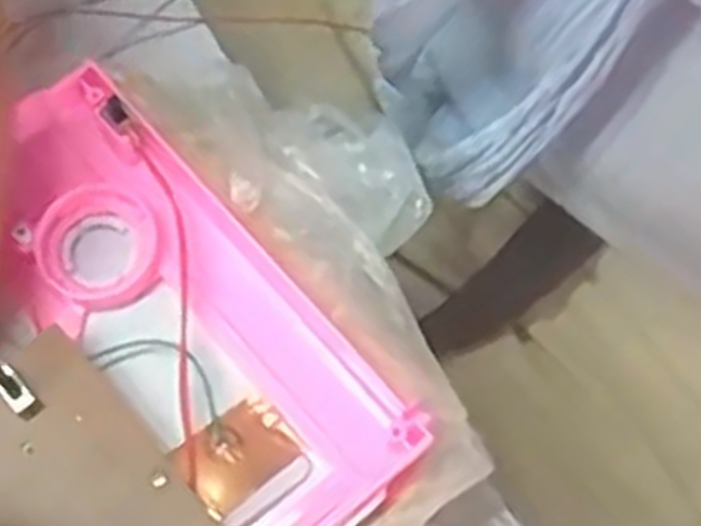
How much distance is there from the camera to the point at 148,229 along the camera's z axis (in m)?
0.288

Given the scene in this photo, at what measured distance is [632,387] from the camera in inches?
15.13

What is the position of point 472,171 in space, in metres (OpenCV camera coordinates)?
(0.033, -0.025, 0.321)

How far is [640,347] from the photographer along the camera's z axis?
0.383m

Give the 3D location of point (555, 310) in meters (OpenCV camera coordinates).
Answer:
(0.067, 0.016, 0.392)

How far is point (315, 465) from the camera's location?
0.883 feet

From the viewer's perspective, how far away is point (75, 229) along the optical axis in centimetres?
28.9

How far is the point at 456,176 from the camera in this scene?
1.082 feet

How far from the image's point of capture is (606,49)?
0.832 ft

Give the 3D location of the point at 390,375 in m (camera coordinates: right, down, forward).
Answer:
(0.009, 0.027, 0.274)

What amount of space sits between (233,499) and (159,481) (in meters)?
0.018

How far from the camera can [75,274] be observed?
0.937 ft

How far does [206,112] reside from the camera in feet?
0.995
